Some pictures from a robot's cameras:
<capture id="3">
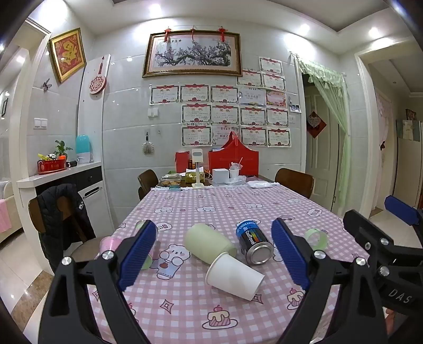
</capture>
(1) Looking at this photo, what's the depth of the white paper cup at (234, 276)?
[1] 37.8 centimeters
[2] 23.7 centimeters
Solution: 2
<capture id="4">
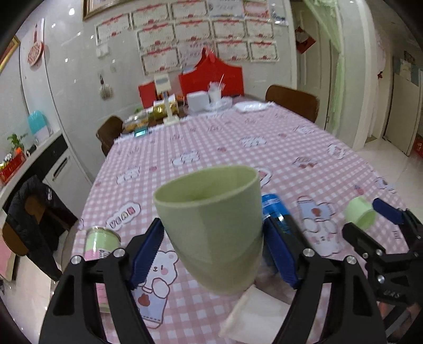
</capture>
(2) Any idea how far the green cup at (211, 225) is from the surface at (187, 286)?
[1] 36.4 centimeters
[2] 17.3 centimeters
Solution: 2
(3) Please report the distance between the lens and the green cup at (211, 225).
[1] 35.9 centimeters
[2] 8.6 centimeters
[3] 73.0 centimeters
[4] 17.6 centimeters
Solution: 2
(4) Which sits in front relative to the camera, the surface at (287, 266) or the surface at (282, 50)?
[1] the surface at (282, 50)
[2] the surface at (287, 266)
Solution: 2
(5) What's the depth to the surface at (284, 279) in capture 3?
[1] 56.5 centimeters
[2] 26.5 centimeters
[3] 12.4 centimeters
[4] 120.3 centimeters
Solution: 2
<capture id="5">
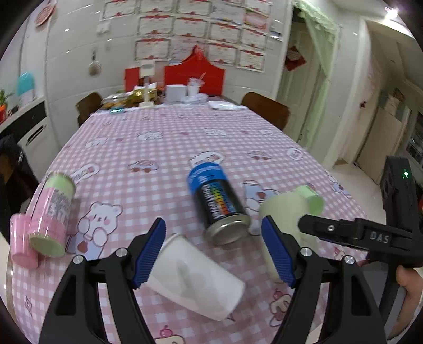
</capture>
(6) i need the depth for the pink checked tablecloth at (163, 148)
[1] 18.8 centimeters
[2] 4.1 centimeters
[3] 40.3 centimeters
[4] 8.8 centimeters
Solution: 3
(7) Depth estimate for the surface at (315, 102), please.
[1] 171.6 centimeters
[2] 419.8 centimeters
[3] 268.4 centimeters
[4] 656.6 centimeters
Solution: 1
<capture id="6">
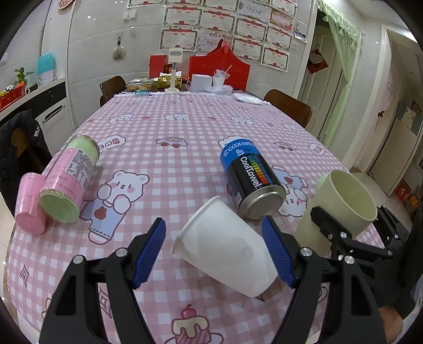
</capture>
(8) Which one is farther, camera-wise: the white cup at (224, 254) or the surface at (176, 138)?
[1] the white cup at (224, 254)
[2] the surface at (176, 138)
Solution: 2
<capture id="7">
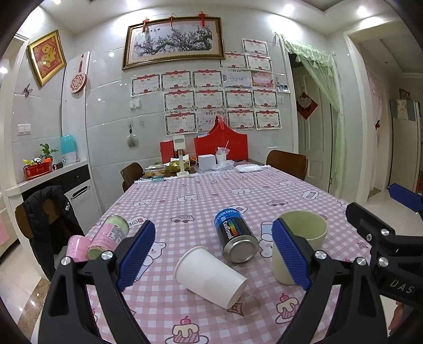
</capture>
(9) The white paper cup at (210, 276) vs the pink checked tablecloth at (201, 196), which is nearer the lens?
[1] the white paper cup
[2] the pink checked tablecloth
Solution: 1
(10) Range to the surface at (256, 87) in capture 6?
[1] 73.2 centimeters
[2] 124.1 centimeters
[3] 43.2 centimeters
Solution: 2
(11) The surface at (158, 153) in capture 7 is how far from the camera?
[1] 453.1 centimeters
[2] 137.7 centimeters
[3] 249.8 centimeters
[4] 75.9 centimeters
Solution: 2
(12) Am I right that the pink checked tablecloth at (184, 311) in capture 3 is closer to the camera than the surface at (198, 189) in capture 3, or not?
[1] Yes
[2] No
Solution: 1
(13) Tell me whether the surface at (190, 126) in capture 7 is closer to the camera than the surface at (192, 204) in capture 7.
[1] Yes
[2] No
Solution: 2
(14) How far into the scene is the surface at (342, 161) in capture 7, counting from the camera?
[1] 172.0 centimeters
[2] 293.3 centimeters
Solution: 1
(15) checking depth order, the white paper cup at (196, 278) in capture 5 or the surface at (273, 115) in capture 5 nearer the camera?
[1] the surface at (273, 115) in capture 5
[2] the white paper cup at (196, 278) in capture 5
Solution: 2
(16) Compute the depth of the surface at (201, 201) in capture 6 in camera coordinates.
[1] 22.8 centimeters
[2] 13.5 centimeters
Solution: 1
